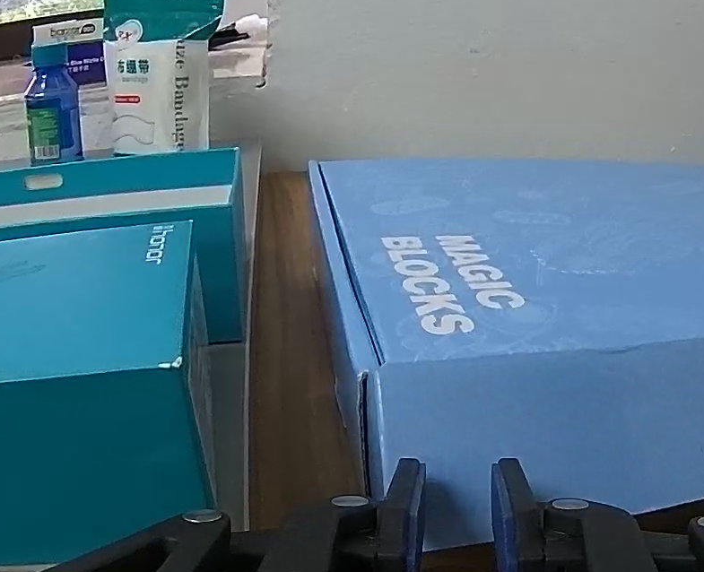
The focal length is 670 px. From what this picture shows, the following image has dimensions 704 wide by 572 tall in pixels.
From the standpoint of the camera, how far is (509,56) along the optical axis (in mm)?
580

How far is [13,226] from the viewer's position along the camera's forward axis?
218 millimetres

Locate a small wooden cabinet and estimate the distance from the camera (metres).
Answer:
[284,332], 0.317 metres

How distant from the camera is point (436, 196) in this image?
1.050ft

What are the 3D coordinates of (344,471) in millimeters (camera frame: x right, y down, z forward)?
(-3, 64, 227)

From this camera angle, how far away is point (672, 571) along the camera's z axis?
8.2 centimetres

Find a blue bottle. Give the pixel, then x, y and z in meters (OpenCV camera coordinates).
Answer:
(55, 108), at (-0.226, -0.132, 0.457)

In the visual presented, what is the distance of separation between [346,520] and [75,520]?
0.268 ft

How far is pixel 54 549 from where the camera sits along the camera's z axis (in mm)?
147

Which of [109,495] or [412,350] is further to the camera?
[412,350]

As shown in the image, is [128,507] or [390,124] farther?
[390,124]

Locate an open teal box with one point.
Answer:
(105, 217)

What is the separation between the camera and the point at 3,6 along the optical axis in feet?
4.282

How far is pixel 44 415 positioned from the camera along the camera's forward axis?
0.132 metres

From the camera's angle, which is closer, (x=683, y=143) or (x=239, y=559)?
(x=239, y=559)

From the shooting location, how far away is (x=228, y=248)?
233 millimetres

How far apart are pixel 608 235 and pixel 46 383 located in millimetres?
232

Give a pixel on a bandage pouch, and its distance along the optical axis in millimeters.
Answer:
(155, 66), 457 millimeters

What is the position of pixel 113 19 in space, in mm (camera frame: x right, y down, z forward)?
(-192, -206, 474)

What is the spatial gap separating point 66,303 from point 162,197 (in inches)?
6.04

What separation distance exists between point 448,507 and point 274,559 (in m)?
0.095
